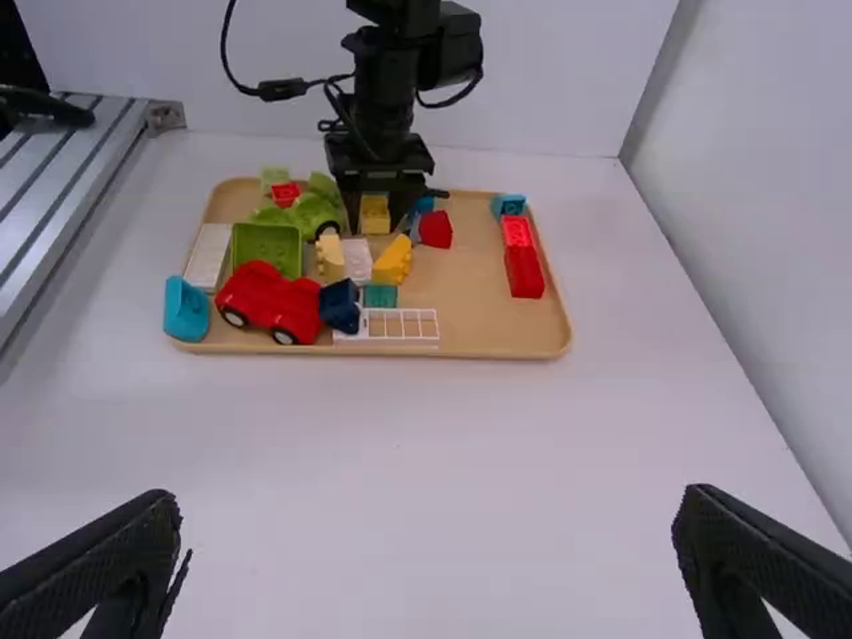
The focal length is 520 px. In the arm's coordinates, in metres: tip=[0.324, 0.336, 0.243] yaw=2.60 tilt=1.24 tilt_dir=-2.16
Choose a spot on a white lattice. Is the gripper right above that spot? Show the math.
White lattice: at (388, 329)
Spot straight below the gripper: below the image
Gap right in the image ~ -0.005 m
Gap up in the image ~ 0.294 m
Image right, in the arm's axes = (cos(yaw), sin(yaw)) = (cos(2.60), sin(2.60)) = (-0.857, 0.516)
Image up, in the arm's axes = (-sin(yaw), cos(yaw)) = (-0.516, -0.857)
Move = gap right * image right + gap up * image up = -0.005 * (-0.857, 0.516) + 0.294 * (-0.516, -0.857) = (-0.147, -0.255) m
Goal = tip + move = (0.324, 0.336) + (-0.147, -0.255) = (0.177, 0.081) m
Length of the move = sqrt((-0.147)**2 + (-0.255)**2) = 0.294 m
Lined up (within 0.02 m)? 0.294 >= 0.02, so no
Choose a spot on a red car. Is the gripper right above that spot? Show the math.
Red car: at (273, 304)
Spot straight below the gripper: below the image
Gap right in the image ~ -0.108 m
Gap up in the image ~ 0.293 m
Image right, in the arm's axes = (cos(yaw), sin(yaw)) = (cos(2.60), sin(2.60)) = (-0.857, 0.516)
Image up, in the arm's axes = (-sin(yaw), cos(yaw)) = (-0.516, -0.857)
Move = gap right * image right + gap up * image up = -0.108 * (-0.857, 0.516) + 0.293 * (-0.516, -0.857) = (-0.059, -0.307) m
Goal = tip + move = (0.324, 0.336) + (-0.059, -0.307) = (0.265, 0.029) m
Length of the move = sqrt((-0.059)**2 + (-0.307)**2) = 0.313 m
Lined up (within 0.02 m)? 0.313 >= 0.02, so no
